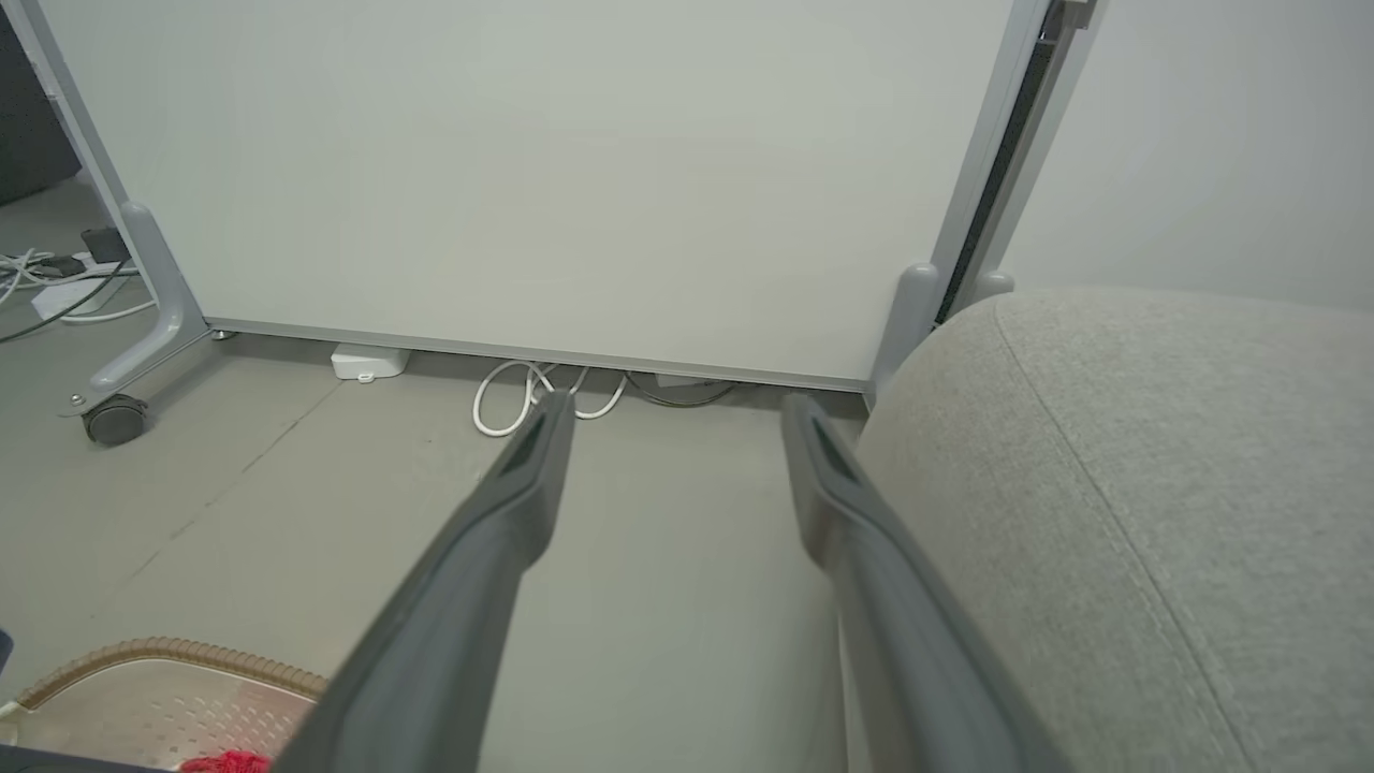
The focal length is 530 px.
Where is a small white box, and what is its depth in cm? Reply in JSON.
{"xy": [368, 361], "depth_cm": 73.8}
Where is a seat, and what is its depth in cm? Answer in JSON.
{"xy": [1126, 482], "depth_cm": 17.9}
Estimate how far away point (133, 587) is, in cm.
47.6
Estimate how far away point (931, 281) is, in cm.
57.2
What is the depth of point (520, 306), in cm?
65.3
